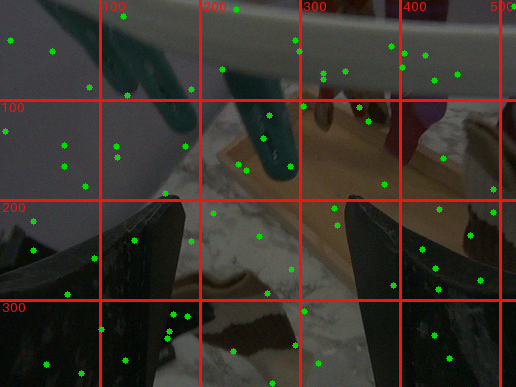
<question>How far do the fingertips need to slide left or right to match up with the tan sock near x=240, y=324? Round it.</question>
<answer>2 cm to the left, approximately.</answer>
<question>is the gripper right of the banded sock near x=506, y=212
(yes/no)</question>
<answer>No.</answer>
